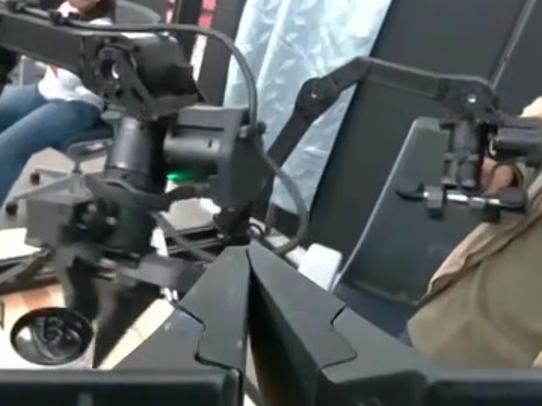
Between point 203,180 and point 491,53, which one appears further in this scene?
point 491,53

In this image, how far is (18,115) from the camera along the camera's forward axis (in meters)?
2.09

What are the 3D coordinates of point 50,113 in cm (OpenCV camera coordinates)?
(-97.2, -39.2, 203.4)

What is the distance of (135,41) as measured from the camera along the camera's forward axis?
375 millimetres

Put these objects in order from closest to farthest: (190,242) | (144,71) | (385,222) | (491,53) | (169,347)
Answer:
(169,347) < (144,71) < (190,242) < (385,222) < (491,53)

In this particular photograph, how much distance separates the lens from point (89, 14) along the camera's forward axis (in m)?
1.99

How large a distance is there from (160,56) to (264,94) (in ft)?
6.91

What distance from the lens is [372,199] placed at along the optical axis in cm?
235.9

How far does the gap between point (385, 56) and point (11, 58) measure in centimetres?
192.0

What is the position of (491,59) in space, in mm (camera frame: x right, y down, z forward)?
(828, -548, 1963)

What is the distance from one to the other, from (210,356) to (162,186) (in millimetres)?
352

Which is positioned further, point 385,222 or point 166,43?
point 385,222

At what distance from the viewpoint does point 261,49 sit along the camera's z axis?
8.117 ft

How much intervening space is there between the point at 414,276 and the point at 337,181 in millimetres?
1063

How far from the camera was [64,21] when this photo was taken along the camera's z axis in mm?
432

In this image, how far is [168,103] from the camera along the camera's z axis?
383mm

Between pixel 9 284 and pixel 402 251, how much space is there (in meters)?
1.07

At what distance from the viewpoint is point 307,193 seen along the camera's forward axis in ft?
8.47

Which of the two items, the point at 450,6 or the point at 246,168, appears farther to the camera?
the point at 450,6

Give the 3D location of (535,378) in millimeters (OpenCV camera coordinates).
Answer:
(19, 13, 39)

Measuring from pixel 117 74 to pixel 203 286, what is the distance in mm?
339

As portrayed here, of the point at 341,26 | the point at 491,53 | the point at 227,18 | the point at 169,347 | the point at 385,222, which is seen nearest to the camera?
the point at 169,347

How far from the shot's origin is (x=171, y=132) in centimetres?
38.5
